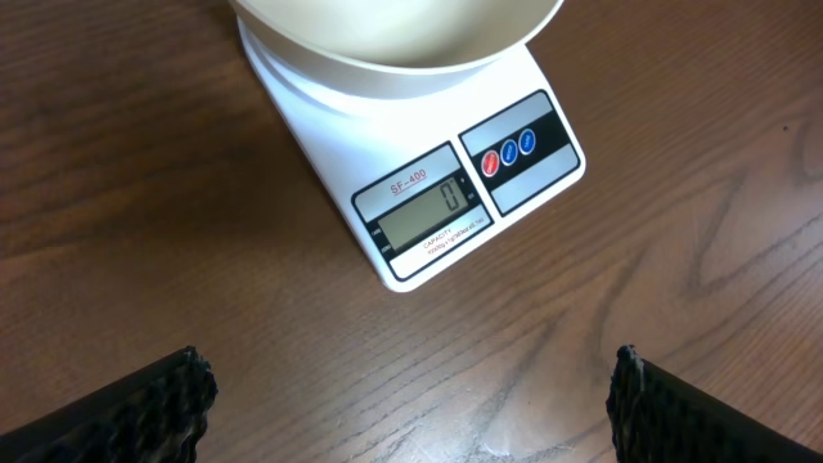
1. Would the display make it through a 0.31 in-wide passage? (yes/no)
No
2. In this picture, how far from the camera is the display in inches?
Approximately 9.3 in
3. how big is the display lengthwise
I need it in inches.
Approximately 2.0 in
